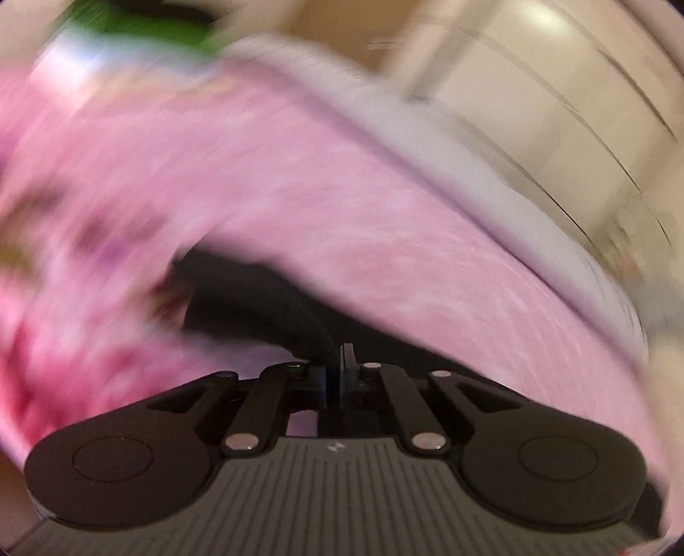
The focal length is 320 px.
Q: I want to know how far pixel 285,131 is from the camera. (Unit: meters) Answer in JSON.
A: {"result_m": 0.627}
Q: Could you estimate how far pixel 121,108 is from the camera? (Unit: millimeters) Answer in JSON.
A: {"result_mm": 343}
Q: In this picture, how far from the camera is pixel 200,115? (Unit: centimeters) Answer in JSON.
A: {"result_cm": 47.8}
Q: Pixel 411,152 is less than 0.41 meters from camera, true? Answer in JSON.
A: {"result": false}
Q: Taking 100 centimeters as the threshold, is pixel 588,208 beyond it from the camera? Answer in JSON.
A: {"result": true}
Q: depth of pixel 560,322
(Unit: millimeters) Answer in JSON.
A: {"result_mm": 690}
